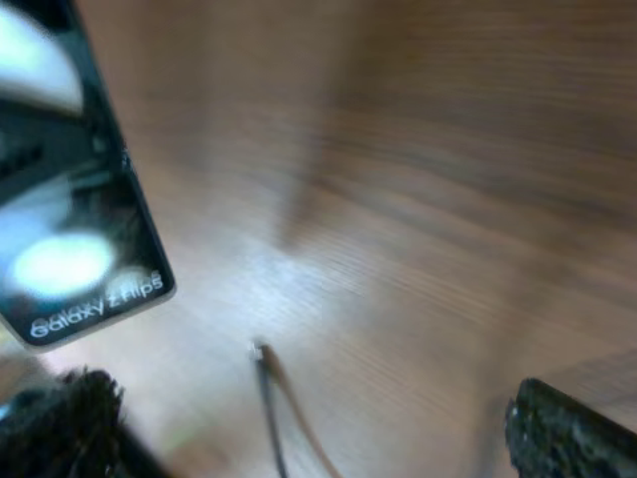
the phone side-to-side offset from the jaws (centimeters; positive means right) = -11
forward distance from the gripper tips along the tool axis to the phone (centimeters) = 8
